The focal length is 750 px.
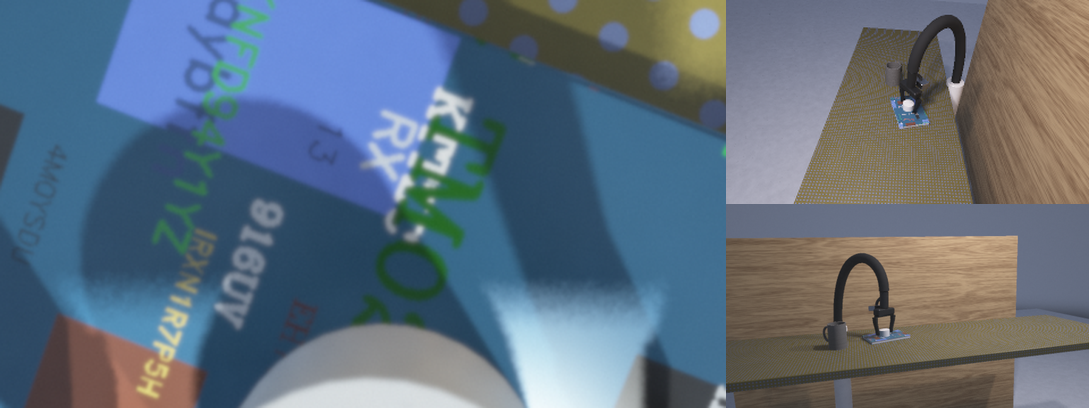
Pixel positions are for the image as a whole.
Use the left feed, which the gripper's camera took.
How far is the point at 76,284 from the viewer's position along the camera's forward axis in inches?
4.45

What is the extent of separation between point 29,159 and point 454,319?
0.067m

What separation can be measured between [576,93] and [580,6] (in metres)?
0.018

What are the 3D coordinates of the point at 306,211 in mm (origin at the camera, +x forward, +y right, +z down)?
(110, -8, 1)

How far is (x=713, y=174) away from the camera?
0.346 feet

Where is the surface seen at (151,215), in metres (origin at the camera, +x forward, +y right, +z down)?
(0.112, -0.031, 0.002)

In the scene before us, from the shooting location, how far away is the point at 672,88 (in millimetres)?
116

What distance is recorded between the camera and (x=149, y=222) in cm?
11.2

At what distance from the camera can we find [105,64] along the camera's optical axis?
11.1 centimetres

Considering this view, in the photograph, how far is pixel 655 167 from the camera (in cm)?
10.6

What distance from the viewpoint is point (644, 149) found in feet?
0.348

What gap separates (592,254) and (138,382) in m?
0.070

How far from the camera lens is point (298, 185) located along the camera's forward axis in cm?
11.0

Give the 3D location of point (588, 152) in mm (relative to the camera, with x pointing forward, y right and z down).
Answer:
(107, 32, -7)

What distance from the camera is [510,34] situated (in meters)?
0.118
